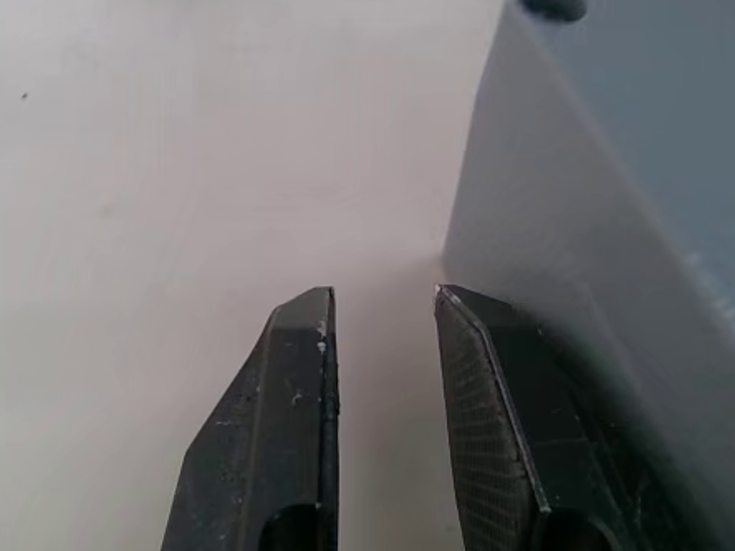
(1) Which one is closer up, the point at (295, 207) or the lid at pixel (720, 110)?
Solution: lid at pixel (720, 110)
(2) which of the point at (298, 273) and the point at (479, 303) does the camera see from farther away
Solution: point at (298, 273)
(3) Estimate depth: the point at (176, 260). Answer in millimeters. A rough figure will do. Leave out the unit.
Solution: 117
